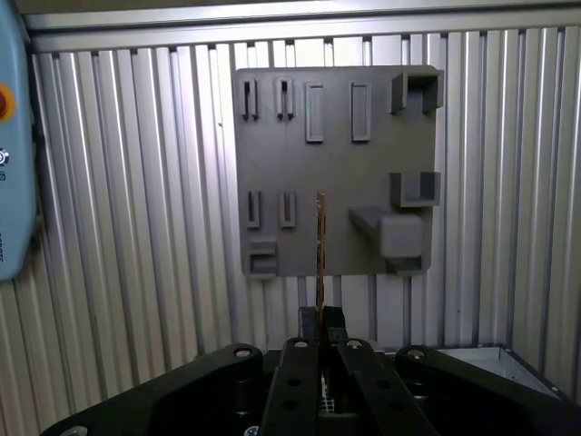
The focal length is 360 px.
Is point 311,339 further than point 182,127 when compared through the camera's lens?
No

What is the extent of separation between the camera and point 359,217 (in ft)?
1.064

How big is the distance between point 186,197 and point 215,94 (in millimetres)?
112

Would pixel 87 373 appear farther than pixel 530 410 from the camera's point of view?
Yes

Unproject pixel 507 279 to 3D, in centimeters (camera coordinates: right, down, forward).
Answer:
(24.3, 6.5, 40.0)

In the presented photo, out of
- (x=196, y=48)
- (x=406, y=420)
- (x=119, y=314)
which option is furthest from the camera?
(x=119, y=314)

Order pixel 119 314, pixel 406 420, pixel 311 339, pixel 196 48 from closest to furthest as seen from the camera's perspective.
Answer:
pixel 406 420
pixel 311 339
pixel 196 48
pixel 119 314

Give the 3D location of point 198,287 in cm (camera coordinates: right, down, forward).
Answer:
(-10.4, 7.3, 40.0)

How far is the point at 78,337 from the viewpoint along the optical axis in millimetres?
409

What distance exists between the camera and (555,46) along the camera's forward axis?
364mm

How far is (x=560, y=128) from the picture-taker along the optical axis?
0.376m

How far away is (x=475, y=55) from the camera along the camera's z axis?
36.5 cm

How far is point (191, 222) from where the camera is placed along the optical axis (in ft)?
1.276

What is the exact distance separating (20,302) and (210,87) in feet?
1.065

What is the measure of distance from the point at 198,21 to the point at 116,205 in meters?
0.210

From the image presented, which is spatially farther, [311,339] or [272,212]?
[272,212]

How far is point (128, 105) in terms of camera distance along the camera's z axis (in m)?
0.370

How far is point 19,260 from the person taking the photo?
1.168 feet

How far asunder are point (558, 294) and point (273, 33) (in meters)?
0.424

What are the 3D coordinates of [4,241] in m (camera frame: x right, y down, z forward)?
(-0.284, 0.019, 0.350)

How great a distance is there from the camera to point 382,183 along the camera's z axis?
0.376 metres

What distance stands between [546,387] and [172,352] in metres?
0.385

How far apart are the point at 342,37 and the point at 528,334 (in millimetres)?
390
